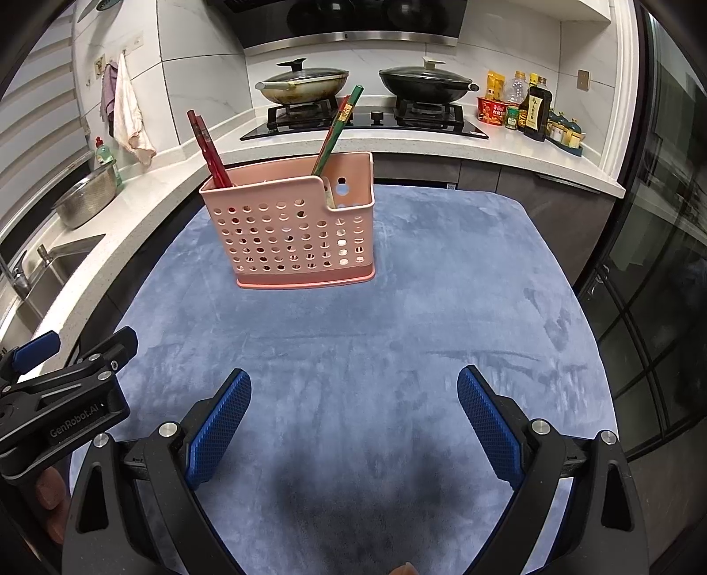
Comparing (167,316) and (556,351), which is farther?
(167,316)

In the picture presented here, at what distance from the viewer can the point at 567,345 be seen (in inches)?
10.24

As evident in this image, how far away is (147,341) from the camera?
29.3 cm

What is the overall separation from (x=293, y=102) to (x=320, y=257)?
0.75 meters

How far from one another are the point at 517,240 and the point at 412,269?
8.13 inches

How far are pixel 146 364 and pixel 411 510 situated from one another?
34.1cm

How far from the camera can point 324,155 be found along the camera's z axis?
0.26 metres

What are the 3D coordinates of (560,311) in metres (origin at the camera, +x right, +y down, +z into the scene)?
(0.278, 0.019, 0.295)

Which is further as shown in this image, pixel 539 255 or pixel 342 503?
pixel 539 255

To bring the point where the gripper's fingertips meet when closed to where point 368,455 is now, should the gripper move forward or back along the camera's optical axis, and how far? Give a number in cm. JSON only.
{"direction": "forward", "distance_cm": 8.0}

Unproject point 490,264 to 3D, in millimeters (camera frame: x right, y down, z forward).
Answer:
(193, -47, 357)

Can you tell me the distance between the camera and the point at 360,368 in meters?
0.27

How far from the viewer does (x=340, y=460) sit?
20.7 centimetres

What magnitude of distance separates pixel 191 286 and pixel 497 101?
122.8 centimetres

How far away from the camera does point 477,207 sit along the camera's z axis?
0.46 metres

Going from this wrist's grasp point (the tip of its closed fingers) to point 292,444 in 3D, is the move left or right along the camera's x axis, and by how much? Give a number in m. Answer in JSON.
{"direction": "left", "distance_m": 0.058}

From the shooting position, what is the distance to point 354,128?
67.8cm

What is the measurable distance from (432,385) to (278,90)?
2.987 ft

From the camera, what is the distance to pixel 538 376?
0.24m

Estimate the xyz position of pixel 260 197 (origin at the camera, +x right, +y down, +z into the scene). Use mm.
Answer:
(-93, -98, 245)

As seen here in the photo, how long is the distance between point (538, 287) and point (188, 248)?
1.866ft

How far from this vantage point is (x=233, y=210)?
0.26m

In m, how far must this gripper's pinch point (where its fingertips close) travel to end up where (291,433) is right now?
0.14

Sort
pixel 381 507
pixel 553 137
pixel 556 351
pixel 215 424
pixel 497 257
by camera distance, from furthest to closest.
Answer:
pixel 553 137
pixel 497 257
pixel 556 351
pixel 381 507
pixel 215 424

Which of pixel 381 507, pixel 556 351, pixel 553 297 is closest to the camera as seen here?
pixel 381 507

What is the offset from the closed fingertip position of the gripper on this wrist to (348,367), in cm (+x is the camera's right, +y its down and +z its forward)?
(-0.8, 3.4, 13.8)

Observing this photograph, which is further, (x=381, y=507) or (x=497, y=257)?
(x=497, y=257)
